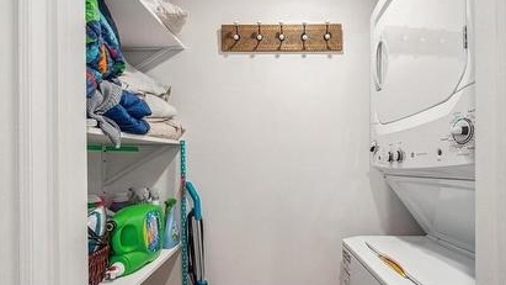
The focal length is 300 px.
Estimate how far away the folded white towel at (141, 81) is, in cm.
143.0
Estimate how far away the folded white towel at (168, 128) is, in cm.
153.2
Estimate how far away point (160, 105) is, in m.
1.48
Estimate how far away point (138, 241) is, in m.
1.28
